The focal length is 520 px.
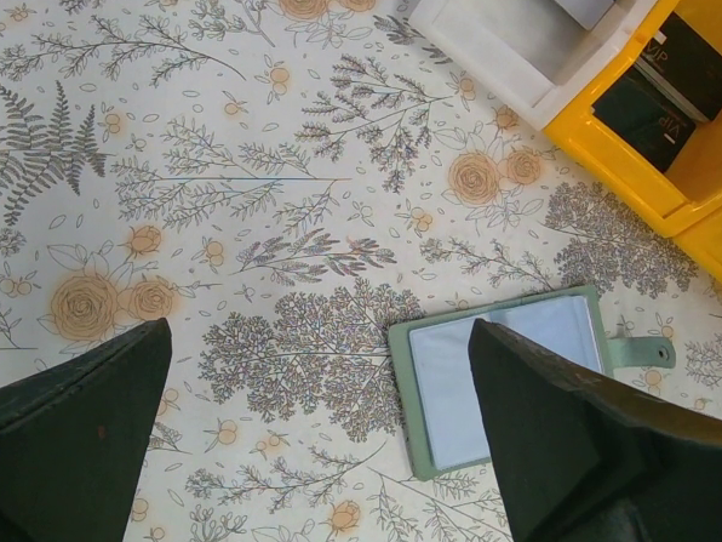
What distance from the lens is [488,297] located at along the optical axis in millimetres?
374

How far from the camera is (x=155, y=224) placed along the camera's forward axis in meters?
0.33

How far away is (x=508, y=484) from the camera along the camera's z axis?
124 millimetres

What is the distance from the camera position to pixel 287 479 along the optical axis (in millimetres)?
330

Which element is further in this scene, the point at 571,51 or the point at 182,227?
the point at 571,51

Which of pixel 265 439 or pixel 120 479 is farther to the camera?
pixel 265 439

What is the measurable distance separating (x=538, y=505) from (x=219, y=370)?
0.26 m

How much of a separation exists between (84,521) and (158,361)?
0.05 metres

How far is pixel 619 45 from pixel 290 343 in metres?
0.29

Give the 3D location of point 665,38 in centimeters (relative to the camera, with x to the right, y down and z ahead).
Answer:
(24.1, -18.4, 42.2)

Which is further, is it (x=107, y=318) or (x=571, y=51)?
(x=571, y=51)

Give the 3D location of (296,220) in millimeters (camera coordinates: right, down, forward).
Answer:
(-44, -35, 351)

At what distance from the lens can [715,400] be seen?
40.4cm

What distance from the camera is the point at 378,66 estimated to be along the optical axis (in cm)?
37.8

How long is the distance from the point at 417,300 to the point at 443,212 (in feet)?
0.22

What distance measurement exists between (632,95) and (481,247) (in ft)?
0.58

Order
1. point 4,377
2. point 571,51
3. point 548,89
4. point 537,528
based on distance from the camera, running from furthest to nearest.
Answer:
point 571,51 → point 548,89 → point 4,377 → point 537,528

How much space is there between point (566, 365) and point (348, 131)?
28.8 centimetres

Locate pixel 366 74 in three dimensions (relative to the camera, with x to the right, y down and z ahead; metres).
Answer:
(0.004, -0.142, 0.375)

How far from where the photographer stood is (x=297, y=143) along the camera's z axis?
1.175 feet

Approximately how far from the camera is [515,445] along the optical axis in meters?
0.12

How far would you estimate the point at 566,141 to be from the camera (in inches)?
14.38

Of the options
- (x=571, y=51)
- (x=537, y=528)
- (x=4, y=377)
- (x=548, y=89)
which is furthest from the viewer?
(x=571, y=51)
